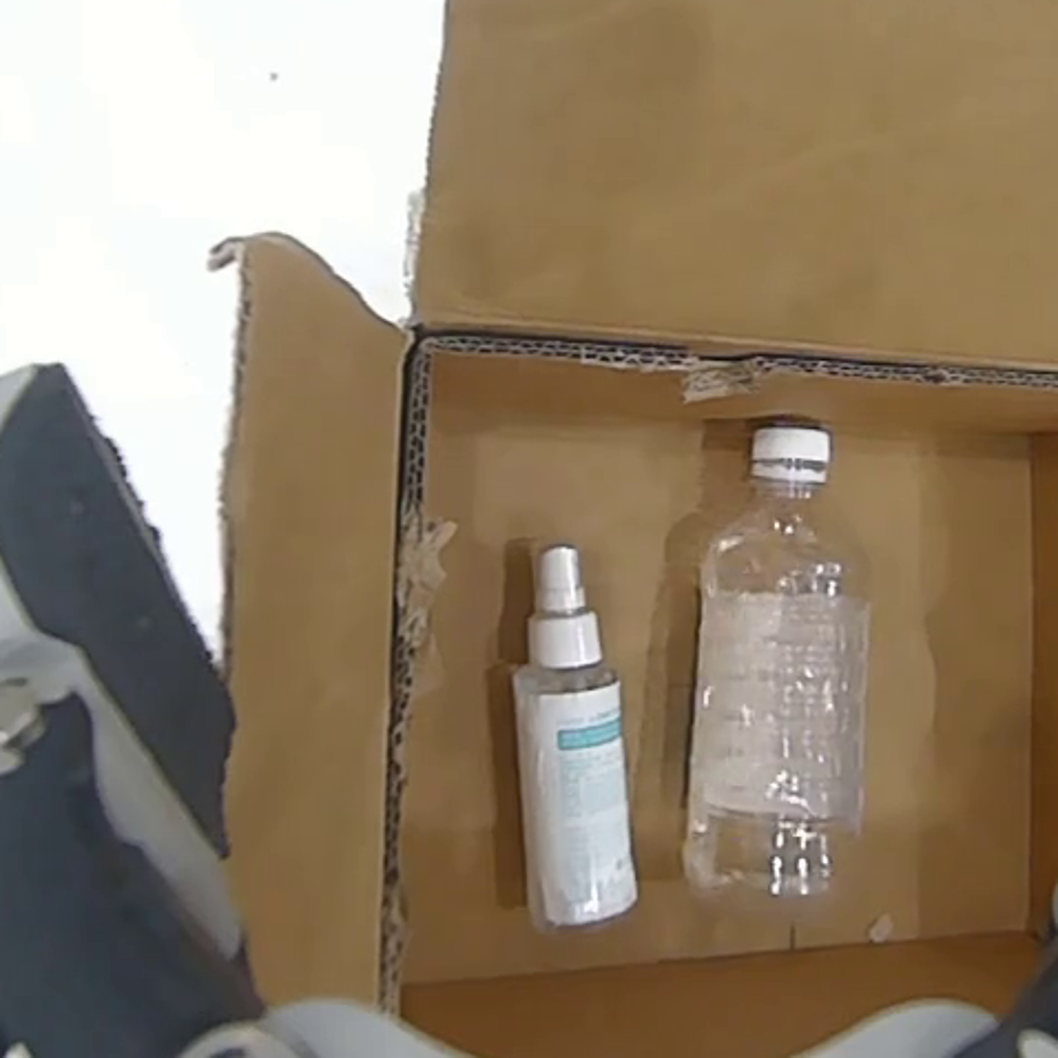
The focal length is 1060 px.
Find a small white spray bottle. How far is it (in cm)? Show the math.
Position in the image: (572, 753)
Edges: (555, 545), (585, 927)
Apparent size = √((585 − 555)² + (927 − 545)²) = 383 px
True size ≈ 13.7 cm
Depth = focal length × true size / apparent size = 1060 × 13.7 / 383 = 37.9 cm
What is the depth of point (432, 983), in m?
0.394
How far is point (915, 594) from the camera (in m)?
0.462
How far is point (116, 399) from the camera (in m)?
0.384
